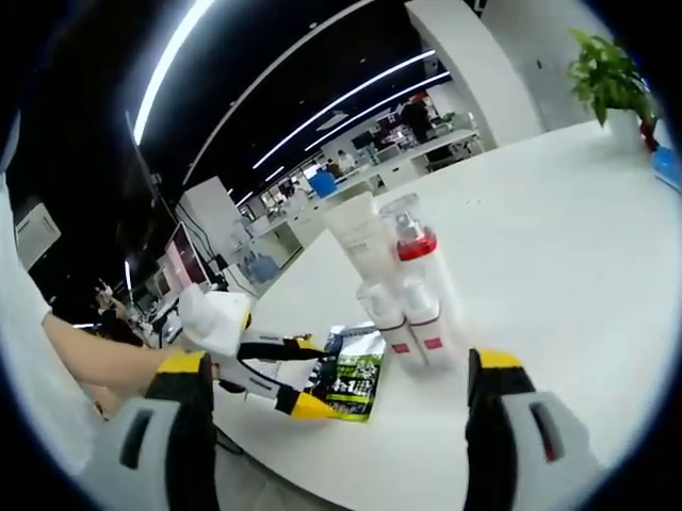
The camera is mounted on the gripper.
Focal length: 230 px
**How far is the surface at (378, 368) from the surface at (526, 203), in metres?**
roughly 0.426 m

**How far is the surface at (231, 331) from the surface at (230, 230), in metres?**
roughly 4.234 m

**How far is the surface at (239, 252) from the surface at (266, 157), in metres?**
roughly 2.499 m

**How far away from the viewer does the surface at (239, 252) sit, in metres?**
roughly 3.825 m

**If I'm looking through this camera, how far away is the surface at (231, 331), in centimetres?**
roughly 19.5 cm

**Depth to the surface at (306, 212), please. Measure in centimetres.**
roughly 300.4 cm

